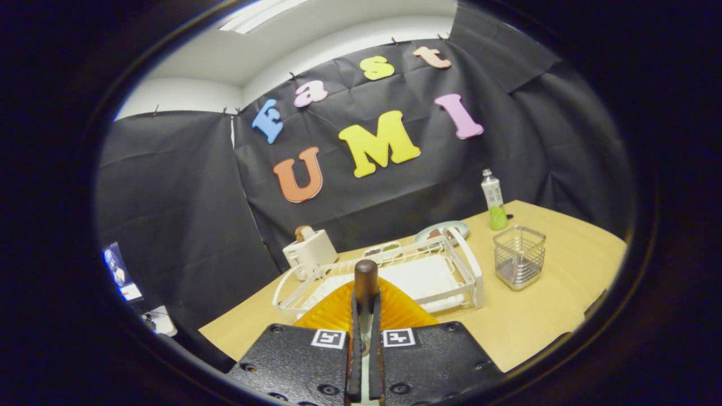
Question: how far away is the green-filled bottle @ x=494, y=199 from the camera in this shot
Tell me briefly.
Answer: Roughly 0.467 m from the viewpoint.

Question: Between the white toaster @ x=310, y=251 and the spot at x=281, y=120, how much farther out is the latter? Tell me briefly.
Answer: I'd say 0.344 m.

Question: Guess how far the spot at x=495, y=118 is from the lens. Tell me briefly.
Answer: I'd say 0.673 m.

